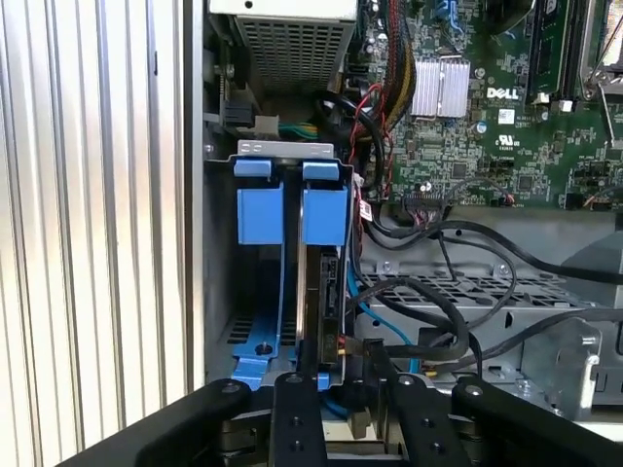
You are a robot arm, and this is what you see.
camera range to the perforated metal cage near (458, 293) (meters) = 0.284
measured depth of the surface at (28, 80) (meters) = 0.313
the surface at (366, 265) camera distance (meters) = 0.336
